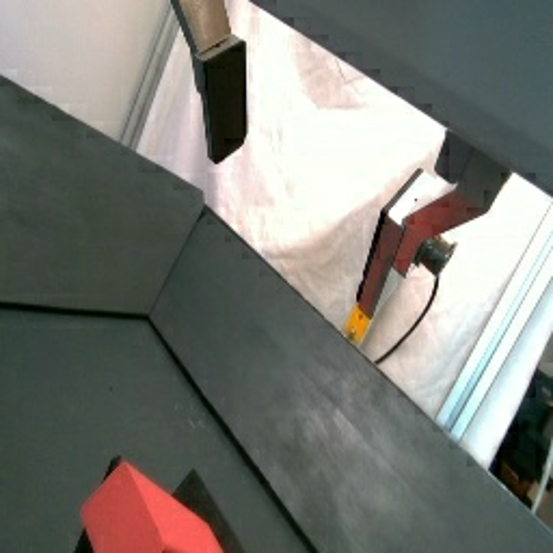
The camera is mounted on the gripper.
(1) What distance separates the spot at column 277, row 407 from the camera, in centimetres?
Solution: Approx. 46 cm.
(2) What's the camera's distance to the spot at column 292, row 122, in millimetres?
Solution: Approx. 722 mm.
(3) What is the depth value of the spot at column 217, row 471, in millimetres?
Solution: Approx. 384 mm.
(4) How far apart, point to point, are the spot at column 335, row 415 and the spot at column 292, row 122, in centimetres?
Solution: Approx. 48 cm.
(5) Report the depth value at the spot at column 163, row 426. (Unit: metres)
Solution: Approx. 0.39 m.
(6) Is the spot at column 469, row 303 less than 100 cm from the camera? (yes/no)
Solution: Yes.
